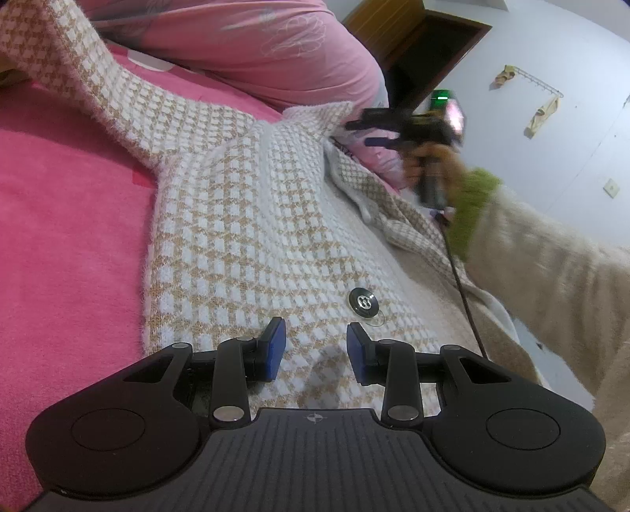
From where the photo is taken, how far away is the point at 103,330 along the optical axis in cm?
9.5

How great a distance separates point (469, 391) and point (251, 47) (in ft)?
1.968

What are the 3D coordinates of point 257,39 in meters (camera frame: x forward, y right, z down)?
(0.433, -0.112, -0.410)

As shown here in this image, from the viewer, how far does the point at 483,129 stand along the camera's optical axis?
60.26 inches

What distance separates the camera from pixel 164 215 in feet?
0.490

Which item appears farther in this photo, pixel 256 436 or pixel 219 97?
pixel 219 97

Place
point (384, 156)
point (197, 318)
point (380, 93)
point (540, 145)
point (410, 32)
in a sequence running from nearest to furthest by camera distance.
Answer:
point (197, 318) → point (380, 93) → point (384, 156) → point (540, 145) → point (410, 32)

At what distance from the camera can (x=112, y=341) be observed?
0.095m

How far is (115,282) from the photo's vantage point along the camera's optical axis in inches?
4.53

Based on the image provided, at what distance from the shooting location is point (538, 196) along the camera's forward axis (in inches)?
49.23

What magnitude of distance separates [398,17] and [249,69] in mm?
2327

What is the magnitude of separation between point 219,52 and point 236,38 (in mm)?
45

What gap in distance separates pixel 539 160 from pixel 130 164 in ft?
6.026

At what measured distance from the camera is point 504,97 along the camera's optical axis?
1427 millimetres

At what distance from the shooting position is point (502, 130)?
1432 mm

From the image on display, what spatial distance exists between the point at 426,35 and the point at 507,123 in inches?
52.54

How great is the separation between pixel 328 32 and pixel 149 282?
62.5cm

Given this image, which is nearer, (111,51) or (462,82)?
(111,51)

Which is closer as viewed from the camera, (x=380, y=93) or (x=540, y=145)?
(x=380, y=93)

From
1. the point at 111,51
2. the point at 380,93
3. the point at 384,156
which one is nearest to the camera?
the point at 111,51

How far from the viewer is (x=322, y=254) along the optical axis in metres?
0.231

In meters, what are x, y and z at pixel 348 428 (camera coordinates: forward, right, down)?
(0.061, 0.007, 0.040)

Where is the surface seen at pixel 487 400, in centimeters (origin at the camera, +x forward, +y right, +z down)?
(6.3, 4.6, 3.8)
